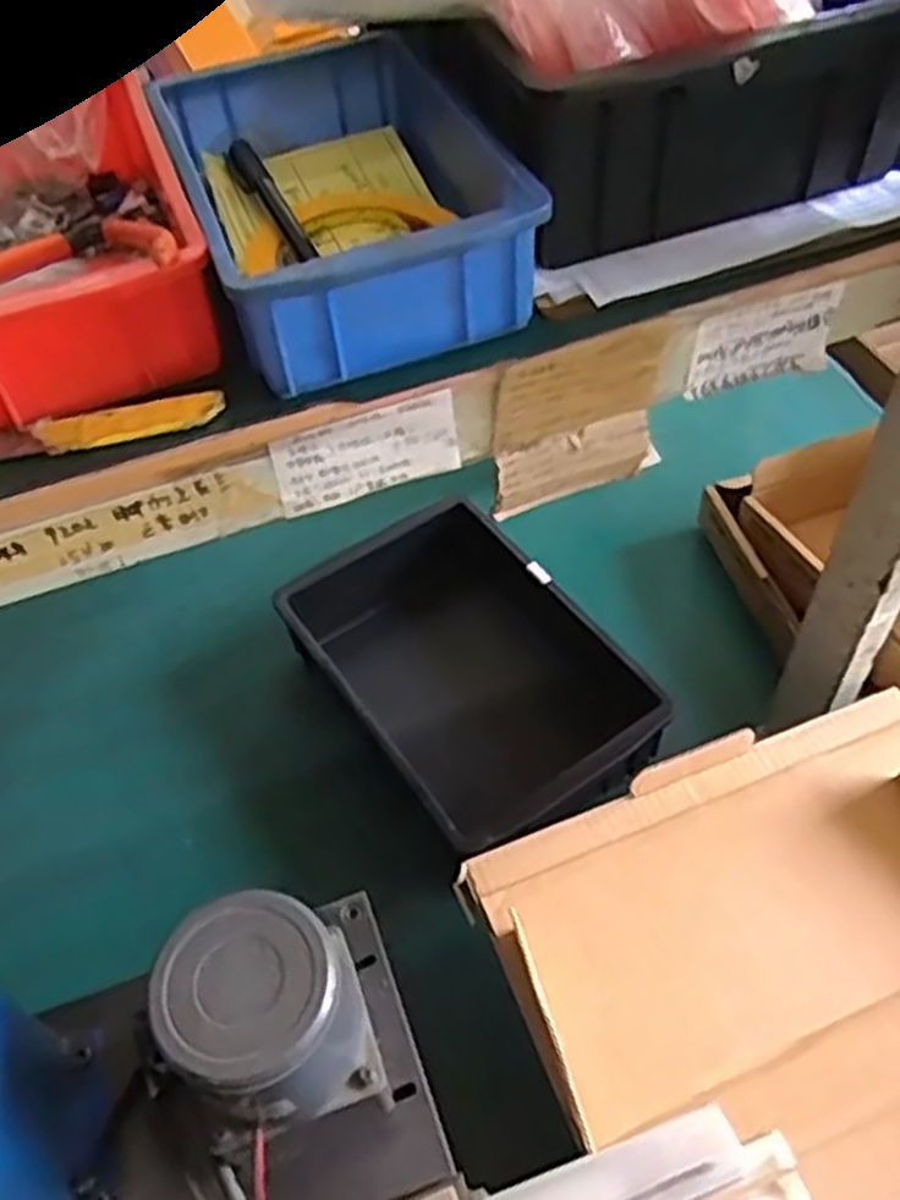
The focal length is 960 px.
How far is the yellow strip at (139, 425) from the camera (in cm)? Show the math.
Endpoints: (33, 438), (225, 402)
Physical size ≈ 8.0 cm
Size in pixels = √((225 - 33)² + (438 - 402)²) = 195 px
Depth = focal length · physical size / size in pixels = 960 · 8.0 / 195 = 39.4 cm
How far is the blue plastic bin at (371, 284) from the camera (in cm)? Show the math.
Endpoints: (221, 287), (546, 189)
Physical size ≈ 15.5 cm
Size in pixels = √((546 - 221)² + (287 - 189)²) = 339 px
Depth = focal length · physical size / size in pixels = 960 · 15.5 / 339 = 43.9 cm
